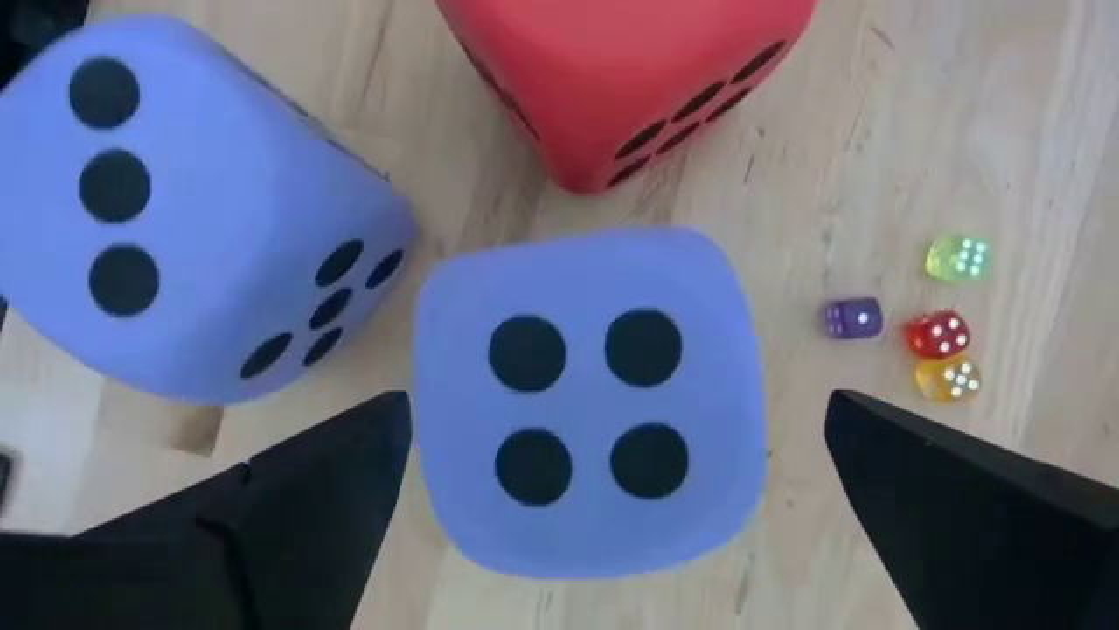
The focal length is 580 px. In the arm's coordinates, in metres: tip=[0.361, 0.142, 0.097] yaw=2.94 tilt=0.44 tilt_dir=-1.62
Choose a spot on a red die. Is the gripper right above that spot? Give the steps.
Red die: at (611, 70)
Where the gripper would land: (617, 411)
Gap right in the picture ≈ -0.001 m
Gap up in the picture ≈ 0.074 m
Picture right, in the arm's axes = (cos(yaw), sin(yaw)) = (cos(2.94), sin(2.94)) = (-0.980, 0.200)
Picture up, in the arm's axes = (-sin(yaw), cos(yaw)) = (-0.200, -0.980)
Move = gap right × picture right + gap up × picture up = -0.001 × (-0.980, 0.200) + 0.074 × (-0.200, -0.980) = (-0.014, -0.073) m
Target = tip + move = (0.361, 0.142) + (-0.014, -0.073) = (0.347, 0.069) m
Length of the move = √((-0.014)² + (-0.073)²) = 0.074 m
Lined up (within 0.02 m)? 0.074 ≥ 0.02, so no
